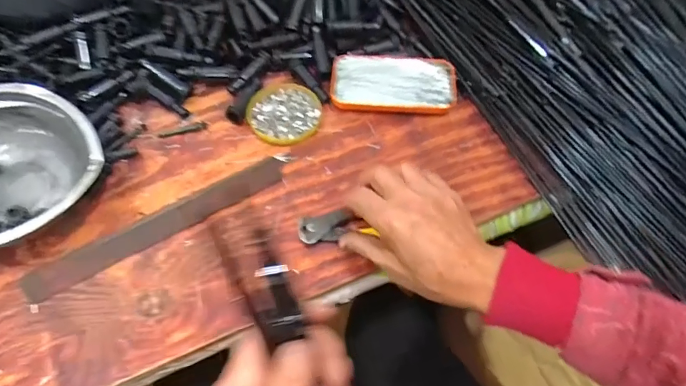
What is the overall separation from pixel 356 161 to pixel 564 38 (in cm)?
28.0

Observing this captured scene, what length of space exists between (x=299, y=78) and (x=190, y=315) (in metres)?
0.305

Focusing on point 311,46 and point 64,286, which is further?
point 311,46

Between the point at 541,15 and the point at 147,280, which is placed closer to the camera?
the point at 147,280

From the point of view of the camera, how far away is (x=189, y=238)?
0.451 m

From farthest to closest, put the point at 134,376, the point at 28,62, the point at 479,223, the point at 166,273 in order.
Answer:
the point at 28,62 → the point at 479,223 → the point at 166,273 → the point at 134,376

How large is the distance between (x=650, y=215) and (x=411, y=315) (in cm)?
29.6

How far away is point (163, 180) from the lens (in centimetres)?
48.5

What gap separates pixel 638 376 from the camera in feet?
0.942

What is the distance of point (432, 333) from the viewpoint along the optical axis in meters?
0.571

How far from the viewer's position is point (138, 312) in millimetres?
411

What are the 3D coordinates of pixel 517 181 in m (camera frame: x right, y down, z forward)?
(0.190, -0.012, 0.476)

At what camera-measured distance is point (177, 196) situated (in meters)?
0.472

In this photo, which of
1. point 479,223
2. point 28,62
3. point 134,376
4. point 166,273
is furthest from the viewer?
point 28,62

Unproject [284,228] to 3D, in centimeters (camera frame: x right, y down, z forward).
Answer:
(-6.2, 3.7, 45.6)

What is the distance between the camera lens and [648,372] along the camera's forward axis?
28.2 centimetres

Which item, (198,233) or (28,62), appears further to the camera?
(28,62)

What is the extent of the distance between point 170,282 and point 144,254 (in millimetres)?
42

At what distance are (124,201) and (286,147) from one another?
0.603 feet

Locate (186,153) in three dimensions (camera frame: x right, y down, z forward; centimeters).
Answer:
(-18.1, -4.6, 50.3)

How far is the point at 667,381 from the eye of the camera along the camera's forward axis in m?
0.276

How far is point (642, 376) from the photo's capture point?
0.936ft

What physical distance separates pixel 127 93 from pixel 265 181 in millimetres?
221
